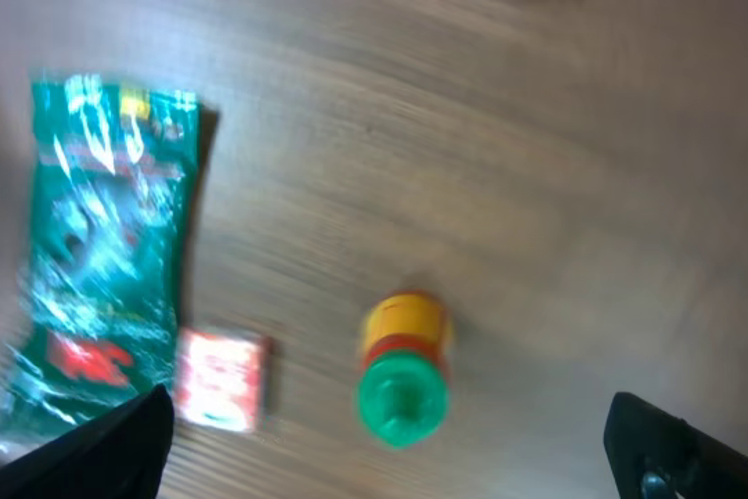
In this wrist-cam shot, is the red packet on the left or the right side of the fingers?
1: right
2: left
2
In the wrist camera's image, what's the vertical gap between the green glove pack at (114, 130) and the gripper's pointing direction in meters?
0.012 m up.
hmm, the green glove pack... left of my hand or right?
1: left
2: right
1
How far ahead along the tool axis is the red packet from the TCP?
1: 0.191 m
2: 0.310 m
1
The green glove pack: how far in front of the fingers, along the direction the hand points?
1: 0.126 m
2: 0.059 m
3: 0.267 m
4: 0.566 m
3
